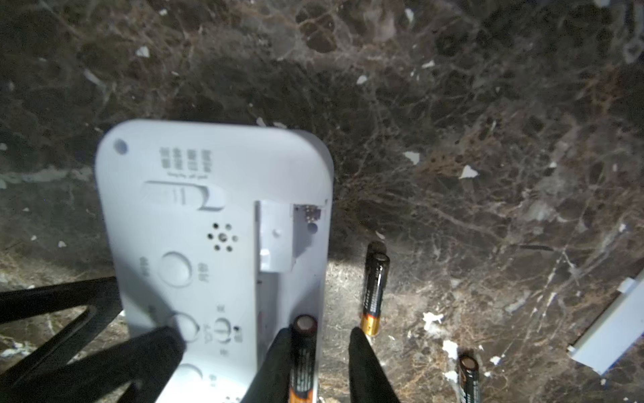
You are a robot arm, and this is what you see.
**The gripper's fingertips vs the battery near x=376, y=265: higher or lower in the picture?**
lower

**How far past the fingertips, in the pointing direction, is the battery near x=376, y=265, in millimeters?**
29 millimeters

